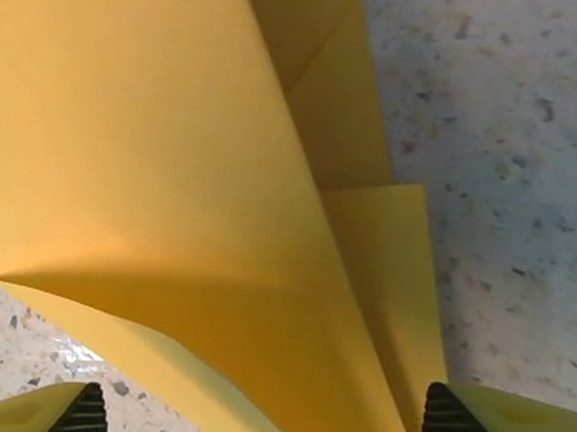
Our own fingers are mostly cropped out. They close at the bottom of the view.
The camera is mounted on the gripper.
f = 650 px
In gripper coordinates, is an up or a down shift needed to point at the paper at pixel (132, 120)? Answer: Up
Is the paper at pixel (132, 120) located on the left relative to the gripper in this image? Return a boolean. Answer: True
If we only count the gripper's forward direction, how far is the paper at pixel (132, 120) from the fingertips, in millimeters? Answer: 46mm
